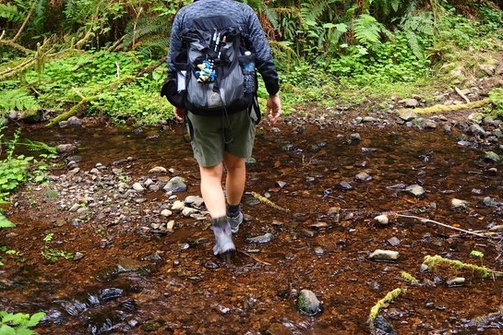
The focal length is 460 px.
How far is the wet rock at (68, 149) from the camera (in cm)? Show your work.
Edges: (56, 150), (77, 148)
Physical size ≈ 26.8 cm
Size in pixels = sqrt((77 - 56)^2 + (150 - 148)^2) = 21 px
Depth = focal length * physical size / size in pixels = 460 * 26.8 / 21 = 587.0 cm
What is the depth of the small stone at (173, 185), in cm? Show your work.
Edges: (163, 186), (186, 186)
Physical size ≈ 25.0 cm
Size in pixels = 186 - 163 = 23 px
Depth = focal length * physical size / size in pixels = 460 * 25.0 / 23 = 500.0 cm
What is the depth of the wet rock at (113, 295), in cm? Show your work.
Edges: (99, 298), (123, 290)
Physical size ≈ 18.0 cm
Size in pixels = sqrt((123 - 99)^2 + (298 - 290)^2) = 25 px
Depth = focal length * physical size / size in pixels = 460 * 18.0 / 25 = 331.2 cm
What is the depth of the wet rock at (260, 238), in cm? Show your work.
Edges: (247, 241), (273, 235)
Physical size ≈ 22.9 cm
Size in pixels = sqrt((273 - 247)^2 + (241 - 235)^2) = 27 px
Depth = focal length * physical size / size in pixels = 460 * 22.9 / 27 = 390.1 cm
